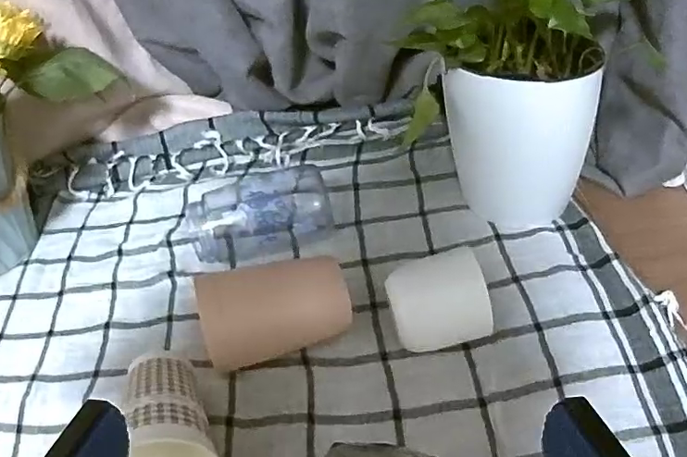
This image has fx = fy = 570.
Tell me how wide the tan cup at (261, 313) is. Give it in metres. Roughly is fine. 0.07
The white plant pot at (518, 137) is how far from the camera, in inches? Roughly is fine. 17
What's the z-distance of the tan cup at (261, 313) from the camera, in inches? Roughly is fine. 15
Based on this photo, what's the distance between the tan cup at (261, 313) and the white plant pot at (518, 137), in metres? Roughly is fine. 0.24
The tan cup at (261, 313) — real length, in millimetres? 105
